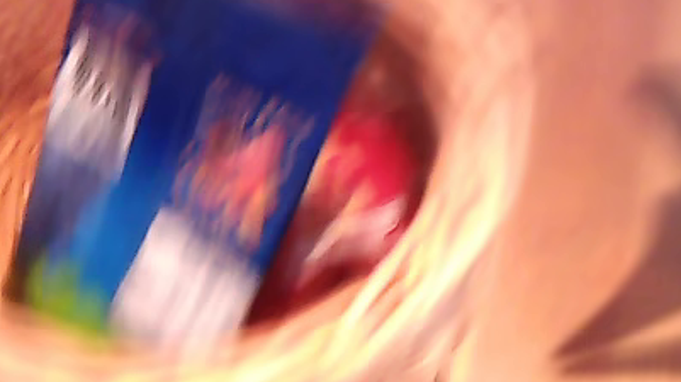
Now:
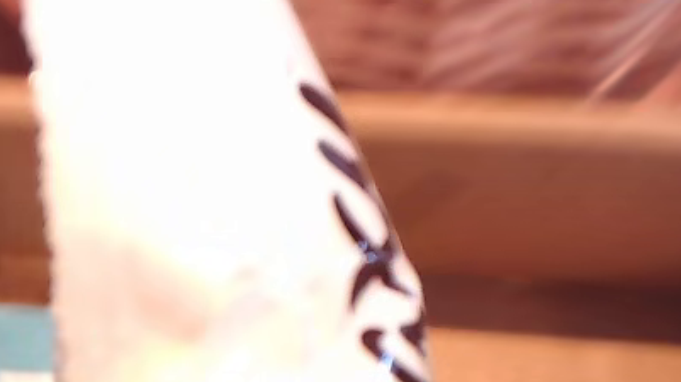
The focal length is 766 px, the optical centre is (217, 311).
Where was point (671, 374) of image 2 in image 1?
out of view
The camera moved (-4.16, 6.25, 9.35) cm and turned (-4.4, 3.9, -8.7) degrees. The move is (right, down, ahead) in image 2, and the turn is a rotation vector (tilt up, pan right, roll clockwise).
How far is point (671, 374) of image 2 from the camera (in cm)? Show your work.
In image 1: out of view, so can't triangulate
Depth ≈ 17.1 cm
